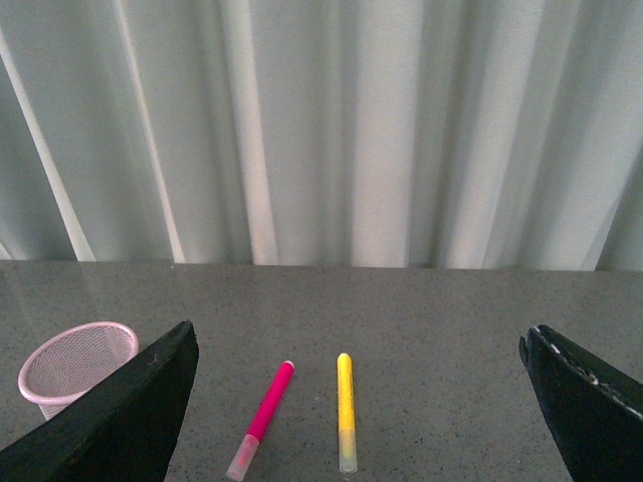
Input: Does the TCP fall short of the pink pen at column 255, row 432 after 10 inches along its heading? Yes or no?
Output: no
Input: Vertical misalignment, gripper frame, to the pink pen at column 255, row 432: how much and which way?
Output: 10.6 inches down
Input: I need to line up with the pink pen at column 255, row 432. How far sideways?
Output: 2.8 inches to the left
